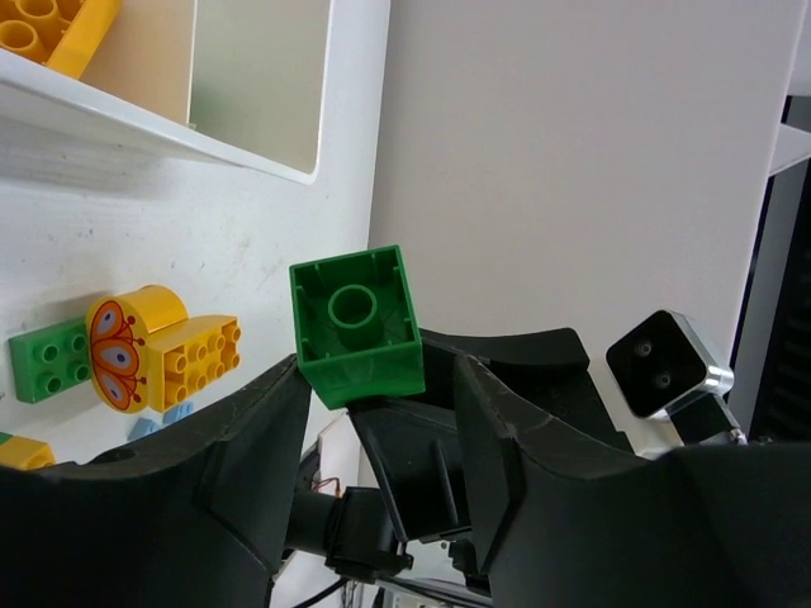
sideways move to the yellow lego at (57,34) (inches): left: 5.1
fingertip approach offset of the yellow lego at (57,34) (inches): 4.9
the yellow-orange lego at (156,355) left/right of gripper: left
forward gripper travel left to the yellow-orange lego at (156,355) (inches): 1.8
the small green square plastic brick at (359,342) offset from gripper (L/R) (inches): left: 0.3
